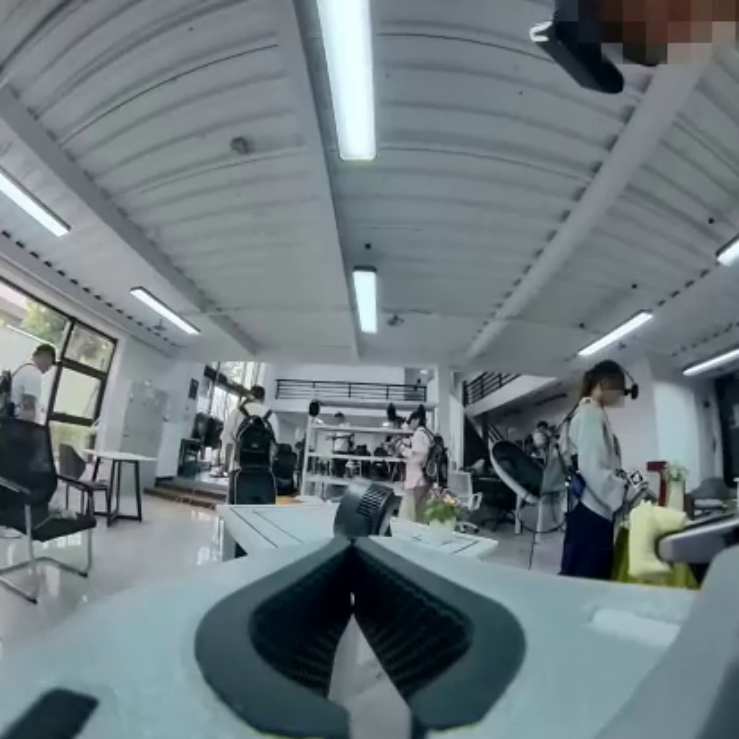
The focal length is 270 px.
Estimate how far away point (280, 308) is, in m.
3.341
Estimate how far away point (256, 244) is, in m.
2.242
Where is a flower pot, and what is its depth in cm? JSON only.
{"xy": [444, 512], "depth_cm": 70.2}
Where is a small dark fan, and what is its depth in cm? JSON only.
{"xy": [365, 512], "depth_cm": 49.1}
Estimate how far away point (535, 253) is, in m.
1.993
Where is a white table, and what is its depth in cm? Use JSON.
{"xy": [287, 530], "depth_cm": 73.2}
